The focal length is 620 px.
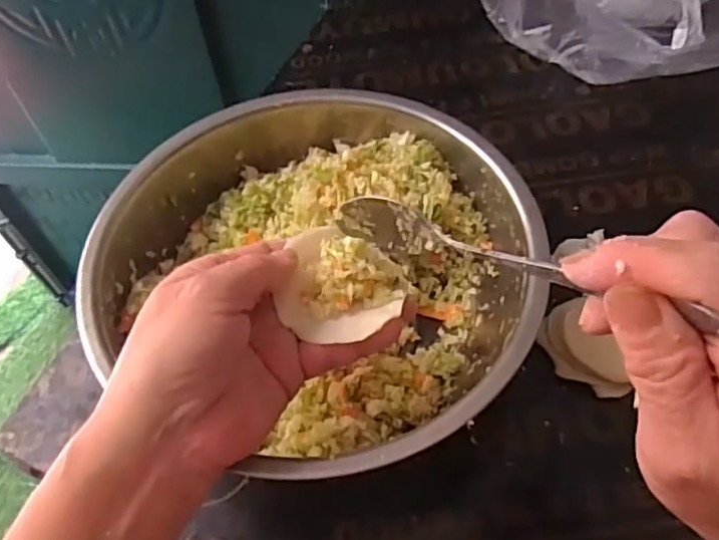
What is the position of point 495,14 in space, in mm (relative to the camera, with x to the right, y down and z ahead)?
(124, -232, 566)

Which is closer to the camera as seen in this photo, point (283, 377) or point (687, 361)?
point (687, 361)

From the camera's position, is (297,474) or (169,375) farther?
(297,474)

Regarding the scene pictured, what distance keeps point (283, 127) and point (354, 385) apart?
0.216 metres

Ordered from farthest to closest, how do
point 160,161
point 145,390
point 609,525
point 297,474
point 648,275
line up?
1. point 160,161
2. point 609,525
3. point 297,474
4. point 145,390
5. point 648,275

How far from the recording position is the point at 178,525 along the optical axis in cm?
25.8

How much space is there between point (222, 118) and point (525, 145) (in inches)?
9.33

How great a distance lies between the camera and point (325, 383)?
13.85 inches

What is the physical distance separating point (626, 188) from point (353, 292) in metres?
0.264

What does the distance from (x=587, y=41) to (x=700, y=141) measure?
119mm

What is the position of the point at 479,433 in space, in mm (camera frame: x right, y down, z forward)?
(70, 96, 364)

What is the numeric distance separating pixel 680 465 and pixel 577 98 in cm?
39.5

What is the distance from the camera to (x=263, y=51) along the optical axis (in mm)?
764

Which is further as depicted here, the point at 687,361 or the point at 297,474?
the point at 297,474

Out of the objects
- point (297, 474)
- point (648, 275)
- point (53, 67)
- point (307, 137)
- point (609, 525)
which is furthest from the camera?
point (53, 67)

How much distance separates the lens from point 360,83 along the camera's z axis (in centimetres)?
54.2

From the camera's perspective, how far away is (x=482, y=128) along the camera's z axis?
501 mm

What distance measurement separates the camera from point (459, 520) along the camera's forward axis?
33.9 centimetres

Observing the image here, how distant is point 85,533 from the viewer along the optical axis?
0.240 meters

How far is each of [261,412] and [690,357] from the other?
171 mm

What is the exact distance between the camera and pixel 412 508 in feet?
1.124

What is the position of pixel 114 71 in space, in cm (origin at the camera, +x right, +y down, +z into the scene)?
(-33.0, -26.7, 84.0)

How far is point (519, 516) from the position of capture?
1.116ft
